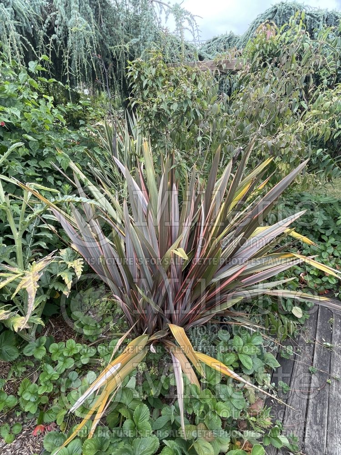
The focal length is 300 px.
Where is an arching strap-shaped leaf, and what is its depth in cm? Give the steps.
Location: (179, 389)
Opposite edges: (170, 351), (185, 439)
Apparent span = sqrt((185 - 170)^2 + (439 - 351)^2) = 89 px
True span: about 37.8 cm
Depth = focal length * true span / apparent span = 300 * 37.8 / 89 = 127.4 cm
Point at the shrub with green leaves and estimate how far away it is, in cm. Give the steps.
Location: (177, 108)
Opposite edges: (135, 60), (223, 148)
Apparent span = sqrt((223 - 135)^2 + (148 - 60)^2) = 124 px
True span: about 93.4 cm
Depth = focal length * true span / apparent span = 300 * 93.4 / 124 = 226.0 cm
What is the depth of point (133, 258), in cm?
151.4
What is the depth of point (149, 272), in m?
1.51
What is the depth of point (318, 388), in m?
1.56
